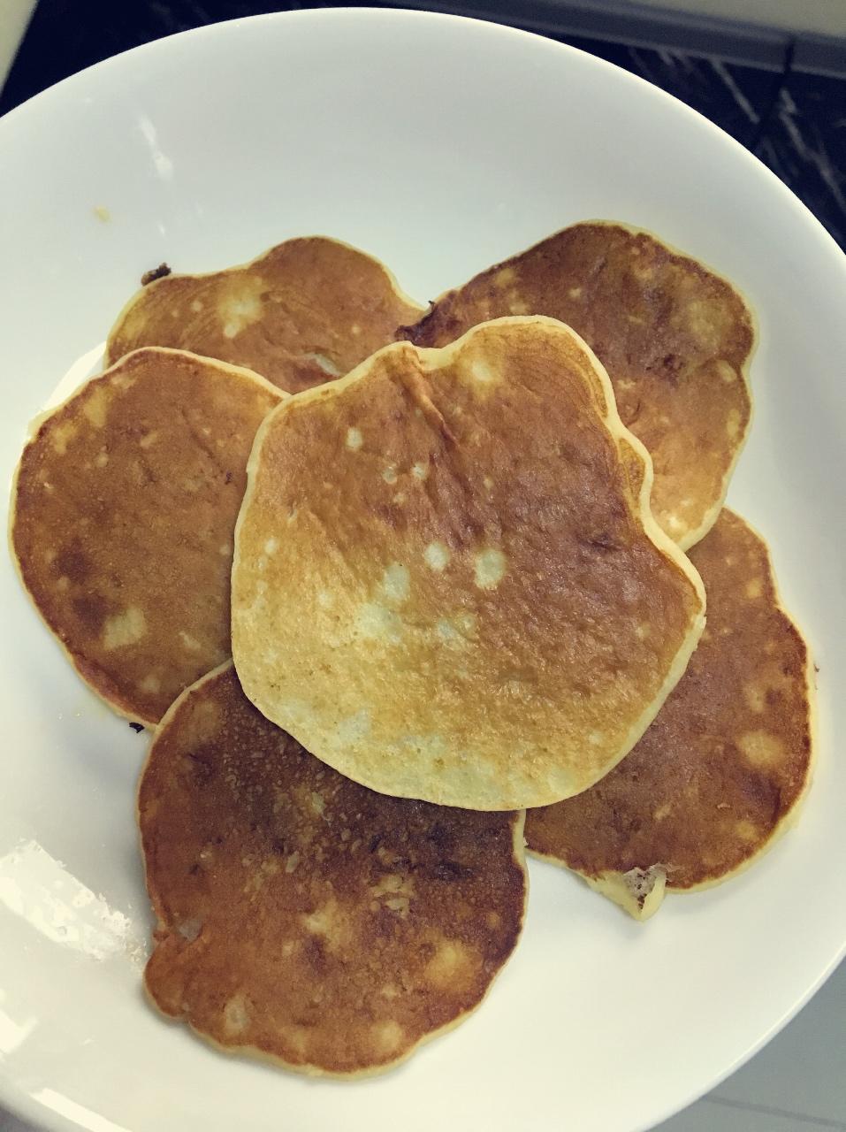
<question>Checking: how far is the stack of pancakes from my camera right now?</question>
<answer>29.2 cm.</answer>
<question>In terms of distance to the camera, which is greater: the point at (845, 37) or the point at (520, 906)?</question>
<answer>The point at (845, 37).</answer>
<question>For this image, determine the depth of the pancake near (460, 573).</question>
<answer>29.0 cm.</answer>
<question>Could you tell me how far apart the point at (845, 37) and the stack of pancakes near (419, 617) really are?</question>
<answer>20.3 cm.</answer>
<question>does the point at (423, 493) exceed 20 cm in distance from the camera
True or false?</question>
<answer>True.</answer>
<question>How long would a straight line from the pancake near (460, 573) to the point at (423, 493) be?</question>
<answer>2.0 cm.</answer>
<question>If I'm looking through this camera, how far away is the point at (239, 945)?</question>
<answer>29.7 cm.</answer>
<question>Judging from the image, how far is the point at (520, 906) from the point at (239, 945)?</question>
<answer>6.6 cm.</answer>
